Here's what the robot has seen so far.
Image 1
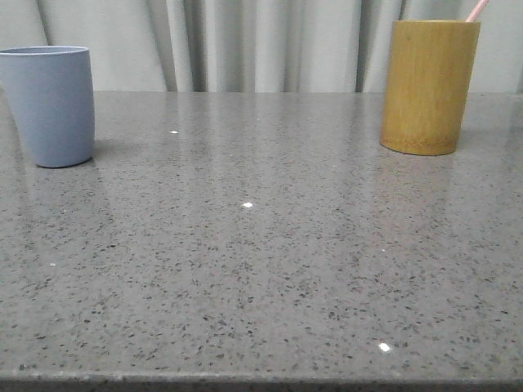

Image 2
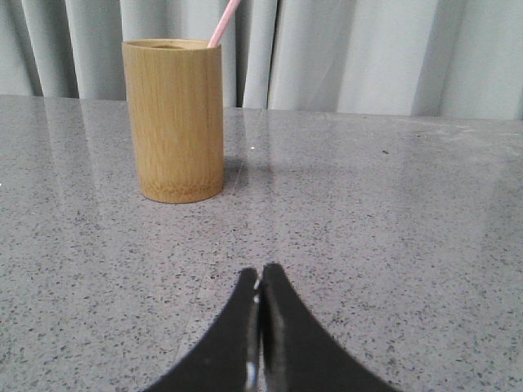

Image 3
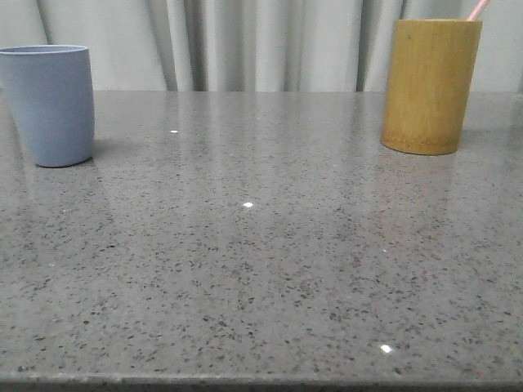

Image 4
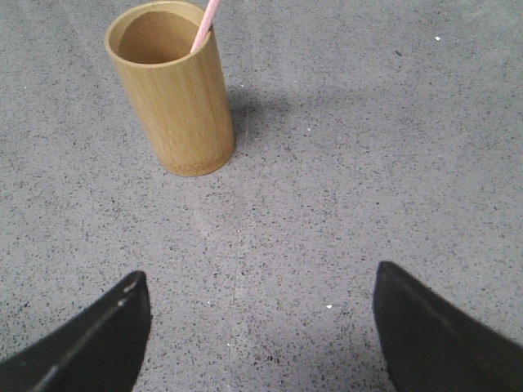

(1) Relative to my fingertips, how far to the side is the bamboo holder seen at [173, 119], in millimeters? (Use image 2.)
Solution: 72 mm to the left
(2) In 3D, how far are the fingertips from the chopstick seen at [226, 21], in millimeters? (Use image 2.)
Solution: 261 mm
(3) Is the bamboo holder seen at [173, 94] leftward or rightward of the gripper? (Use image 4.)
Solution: left
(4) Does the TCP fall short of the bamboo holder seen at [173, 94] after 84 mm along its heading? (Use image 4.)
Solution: yes
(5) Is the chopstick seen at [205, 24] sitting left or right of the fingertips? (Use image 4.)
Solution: left
